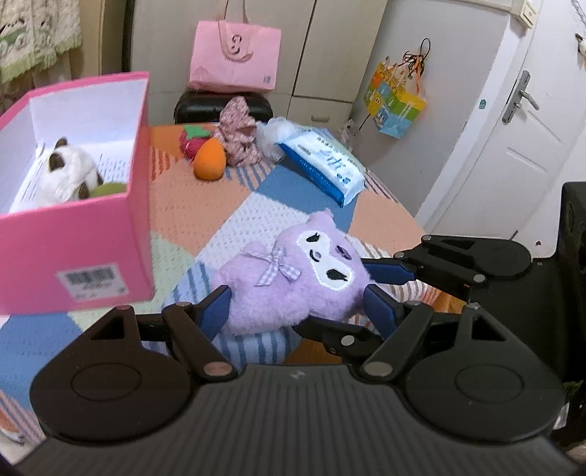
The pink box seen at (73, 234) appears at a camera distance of 12.0cm.
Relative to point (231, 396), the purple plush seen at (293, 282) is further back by 10.9cm.
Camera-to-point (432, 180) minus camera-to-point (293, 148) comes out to 52.7cm.
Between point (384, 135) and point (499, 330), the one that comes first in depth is point (499, 330).
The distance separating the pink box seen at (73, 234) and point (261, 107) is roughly 91.5cm.
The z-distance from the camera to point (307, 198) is 34.5cm.
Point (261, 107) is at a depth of 92.3cm.
